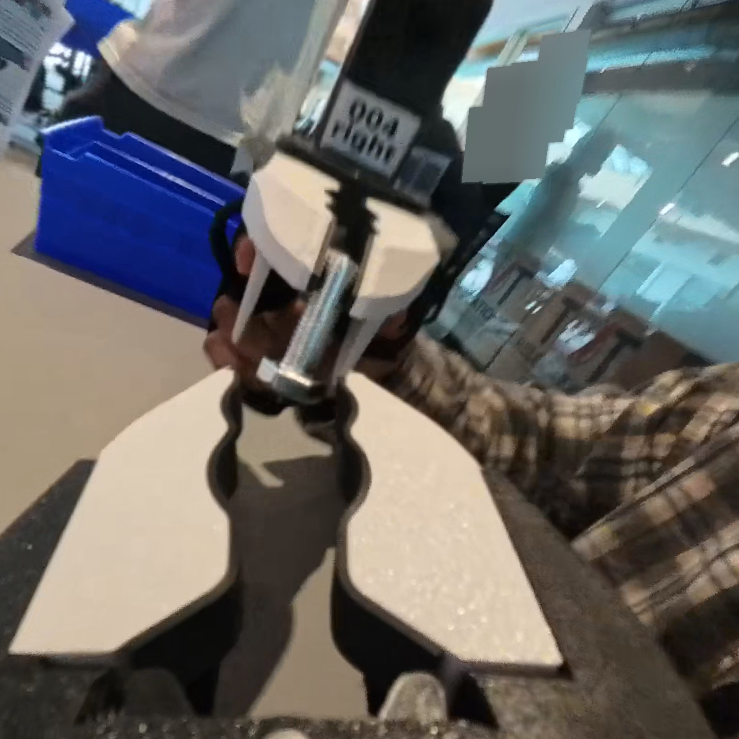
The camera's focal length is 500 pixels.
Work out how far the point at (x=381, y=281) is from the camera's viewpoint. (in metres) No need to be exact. It's roughly 0.14 m from the lens.
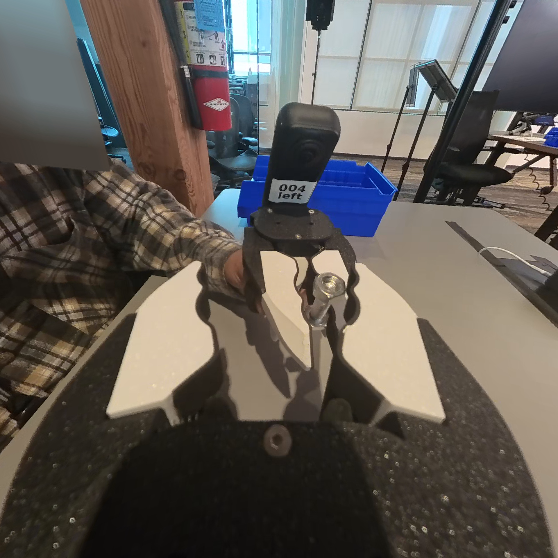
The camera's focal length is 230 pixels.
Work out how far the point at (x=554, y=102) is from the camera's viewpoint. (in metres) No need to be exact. It's roughly 2.91 m from the lens.
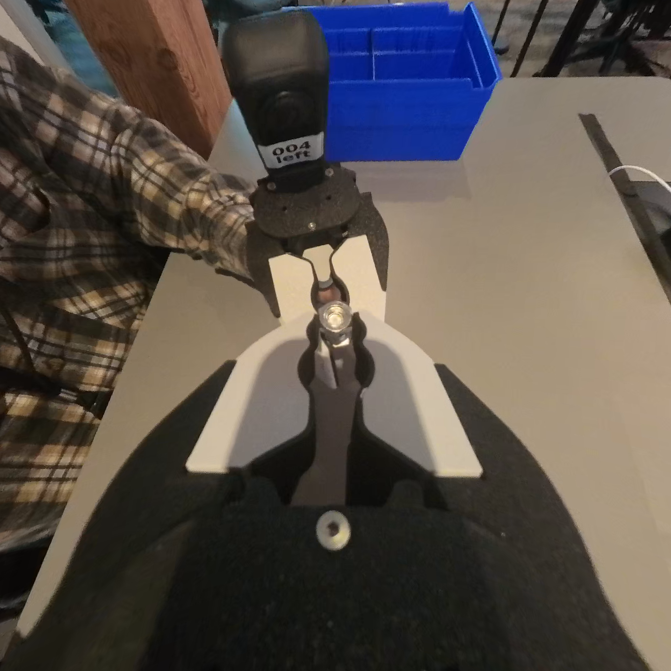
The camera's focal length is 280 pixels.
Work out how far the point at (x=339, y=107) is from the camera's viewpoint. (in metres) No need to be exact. It's roughly 0.35 m from the lens.
